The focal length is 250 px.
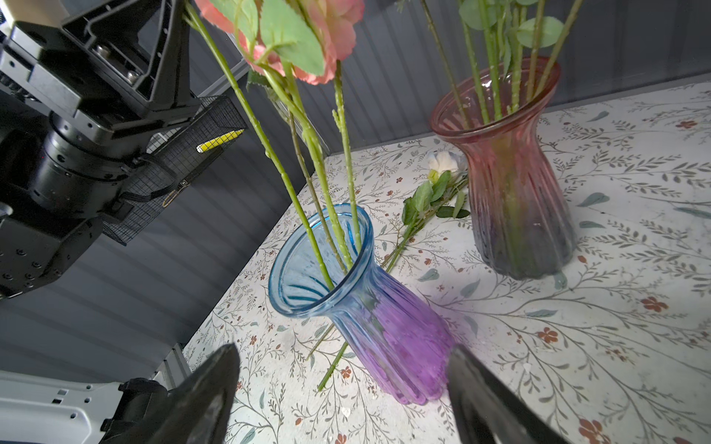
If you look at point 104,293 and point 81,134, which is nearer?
point 81,134

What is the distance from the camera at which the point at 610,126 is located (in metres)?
0.371

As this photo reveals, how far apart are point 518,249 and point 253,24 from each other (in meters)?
0.304

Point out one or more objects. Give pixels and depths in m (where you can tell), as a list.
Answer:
- blue-to-purple glass vase [365, 307]
- white bloom [442, 162]: 0.439 m
- pink-to-dark glass vase [516, 192]

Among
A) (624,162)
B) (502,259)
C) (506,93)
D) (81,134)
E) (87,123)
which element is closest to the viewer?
(87,123)

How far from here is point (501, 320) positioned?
0.294 metres

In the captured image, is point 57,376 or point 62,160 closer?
point 62,160

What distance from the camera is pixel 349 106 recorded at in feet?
2.503

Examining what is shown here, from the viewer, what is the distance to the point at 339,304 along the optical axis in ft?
0.561

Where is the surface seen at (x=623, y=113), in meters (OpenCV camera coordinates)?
(0.421, -0.145, 0.373)

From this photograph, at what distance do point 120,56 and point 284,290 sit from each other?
19.2 centimetres

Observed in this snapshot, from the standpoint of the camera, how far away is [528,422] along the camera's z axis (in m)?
0.061

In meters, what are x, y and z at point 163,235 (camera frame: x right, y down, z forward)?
(-0.467, 0.047, 0.651)

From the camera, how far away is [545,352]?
0.255 metres

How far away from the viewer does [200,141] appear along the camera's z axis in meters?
0.682

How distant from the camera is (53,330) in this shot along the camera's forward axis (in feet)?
1.735

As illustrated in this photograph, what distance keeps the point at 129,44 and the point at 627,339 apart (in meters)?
0.472

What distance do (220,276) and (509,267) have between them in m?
0.738
